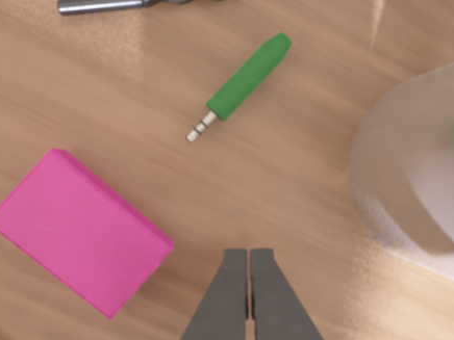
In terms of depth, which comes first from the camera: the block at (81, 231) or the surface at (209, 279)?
block at (81, 231)

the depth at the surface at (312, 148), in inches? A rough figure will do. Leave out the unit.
6

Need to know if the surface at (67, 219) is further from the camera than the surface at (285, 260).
no

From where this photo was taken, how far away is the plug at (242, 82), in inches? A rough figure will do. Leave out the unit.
6

